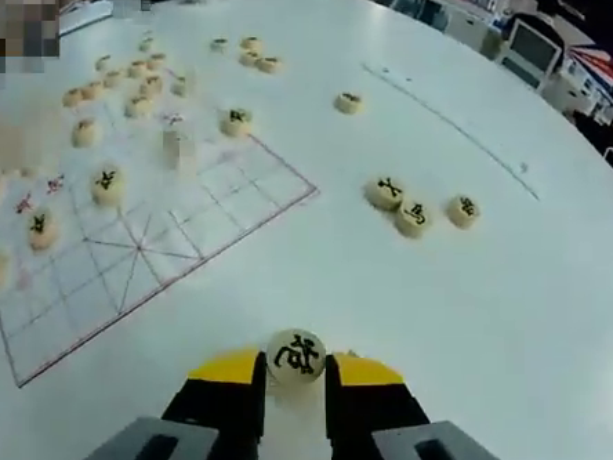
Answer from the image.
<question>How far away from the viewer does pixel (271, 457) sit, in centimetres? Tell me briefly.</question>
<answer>Measured from the camera, pixel (271, 457) is 10.7 cm away.</answer>
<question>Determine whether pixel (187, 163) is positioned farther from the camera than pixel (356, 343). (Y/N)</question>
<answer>Y.</answer>
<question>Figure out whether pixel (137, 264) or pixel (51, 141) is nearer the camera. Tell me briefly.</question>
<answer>Measured from the camera, the closer of pixel (51, 141) and pixel (137, 264) is pixel (137, 264).</answer>
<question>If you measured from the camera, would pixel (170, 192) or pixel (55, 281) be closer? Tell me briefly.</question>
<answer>The nearer to the camera, of pixel (170, 192) and pixel (55, 281), is pixel (55, 281).</answer>
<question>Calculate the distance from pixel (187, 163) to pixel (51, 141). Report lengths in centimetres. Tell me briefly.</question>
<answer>A string stretched from pixel (187, 163) to pixel (51, 141) would measure 16.4 cm.</answer>
